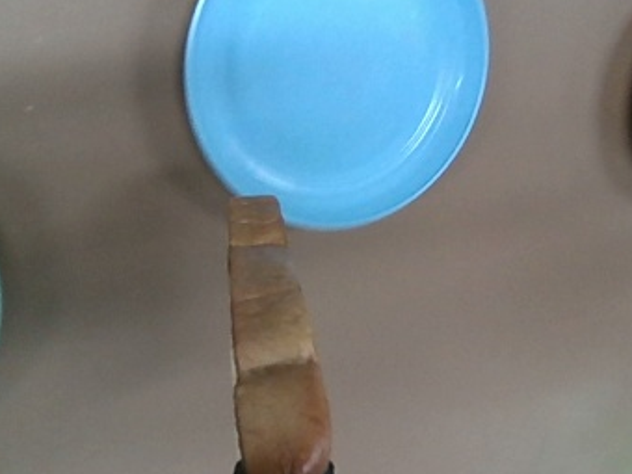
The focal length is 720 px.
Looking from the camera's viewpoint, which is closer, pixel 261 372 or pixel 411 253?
pixel 261 372

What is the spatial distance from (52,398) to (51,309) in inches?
2.42

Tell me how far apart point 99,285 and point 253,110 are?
0.142m

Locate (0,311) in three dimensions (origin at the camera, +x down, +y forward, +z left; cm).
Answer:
(4.3, 42.3, 18.4)

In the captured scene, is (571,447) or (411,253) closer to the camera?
(411,253)

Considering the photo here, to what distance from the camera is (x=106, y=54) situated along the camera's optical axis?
400 mm

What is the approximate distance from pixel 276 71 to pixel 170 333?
0.182 m

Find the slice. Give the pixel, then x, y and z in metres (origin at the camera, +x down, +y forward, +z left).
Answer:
(276, 370), at (0.028, 0.153, 0.008)

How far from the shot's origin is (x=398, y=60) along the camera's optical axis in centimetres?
46.5

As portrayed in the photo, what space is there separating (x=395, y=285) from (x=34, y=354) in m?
0.251

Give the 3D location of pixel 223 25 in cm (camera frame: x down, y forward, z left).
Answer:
(-12.1, 41.0, 5.2)

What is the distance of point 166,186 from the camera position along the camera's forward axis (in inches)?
17.28

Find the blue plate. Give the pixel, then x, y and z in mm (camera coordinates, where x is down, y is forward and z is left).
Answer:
(337,60), at (-110, 449, -14)

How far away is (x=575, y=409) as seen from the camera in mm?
668

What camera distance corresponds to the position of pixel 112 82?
16.01 inches

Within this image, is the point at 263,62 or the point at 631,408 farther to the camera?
the point at 631,408

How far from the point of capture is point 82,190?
42.0 cm

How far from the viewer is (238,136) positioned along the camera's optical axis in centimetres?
43.4

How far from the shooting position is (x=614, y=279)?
63.3 centimetres
